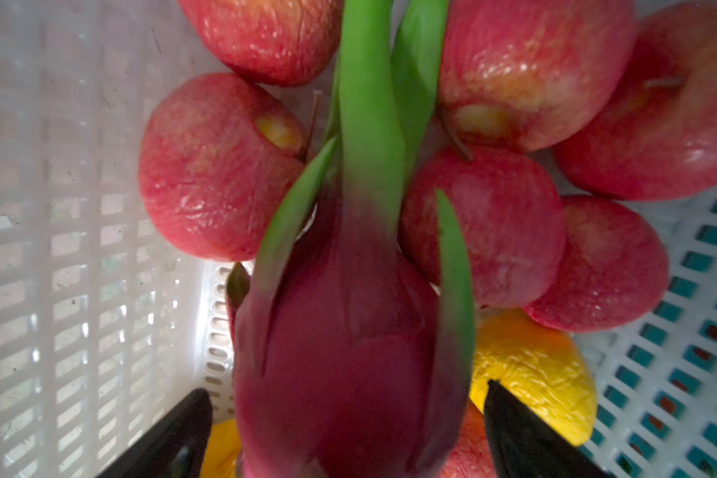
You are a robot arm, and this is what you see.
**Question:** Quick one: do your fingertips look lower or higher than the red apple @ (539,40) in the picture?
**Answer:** The fingertips are lower in the picture.

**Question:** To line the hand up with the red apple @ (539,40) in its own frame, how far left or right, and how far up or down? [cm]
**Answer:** Move the gripper 5 cm right and 10 cm up.

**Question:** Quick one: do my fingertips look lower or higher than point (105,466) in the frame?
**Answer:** The fingertips are higher in the frame.

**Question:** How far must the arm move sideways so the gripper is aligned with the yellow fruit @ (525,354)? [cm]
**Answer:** Around 8 cm right.

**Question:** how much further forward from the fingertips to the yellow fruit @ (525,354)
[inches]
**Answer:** The yellow fruit @ (525,354) is 1 in ahead.

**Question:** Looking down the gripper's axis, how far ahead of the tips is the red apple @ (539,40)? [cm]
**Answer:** It's 2 cm.

